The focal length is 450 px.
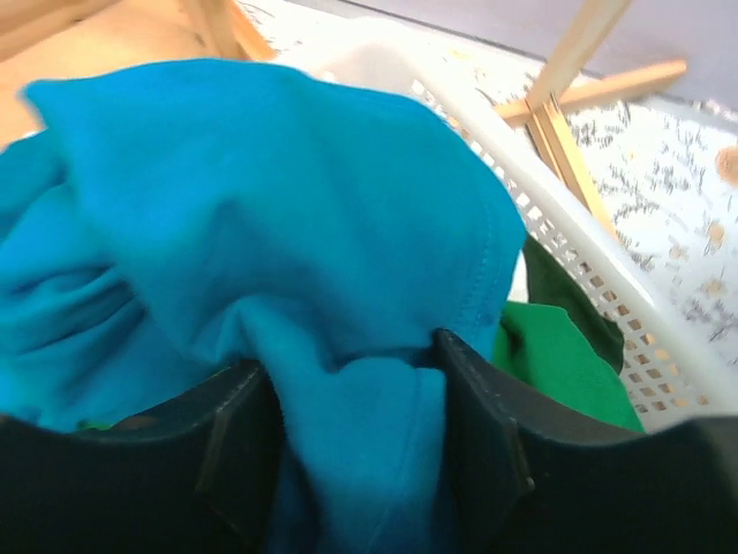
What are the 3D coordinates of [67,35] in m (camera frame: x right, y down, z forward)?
(-0.246, -0.201, 0.365)

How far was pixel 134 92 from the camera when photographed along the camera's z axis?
4.58 inches

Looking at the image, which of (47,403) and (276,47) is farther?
(276,47)

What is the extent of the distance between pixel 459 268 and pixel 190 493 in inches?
3.71

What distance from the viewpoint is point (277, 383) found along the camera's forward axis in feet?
0.354

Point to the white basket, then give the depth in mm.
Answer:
[600,266], 247 mm

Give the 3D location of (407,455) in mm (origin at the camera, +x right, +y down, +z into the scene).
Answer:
(9, 39, 101)

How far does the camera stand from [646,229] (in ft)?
1.198

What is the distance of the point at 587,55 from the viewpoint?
0.302 meters

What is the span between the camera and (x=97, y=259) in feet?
0.449

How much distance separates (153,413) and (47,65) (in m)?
0.404

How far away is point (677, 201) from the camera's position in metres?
0.373

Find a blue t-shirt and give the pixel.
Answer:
(266, 196)

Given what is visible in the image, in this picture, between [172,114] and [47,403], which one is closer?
[172,114]

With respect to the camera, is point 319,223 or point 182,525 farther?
point 319,223

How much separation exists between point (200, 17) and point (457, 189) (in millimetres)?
267

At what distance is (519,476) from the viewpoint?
0.215 ft

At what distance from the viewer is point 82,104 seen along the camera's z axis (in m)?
0.113

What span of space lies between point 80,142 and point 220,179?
37 mm
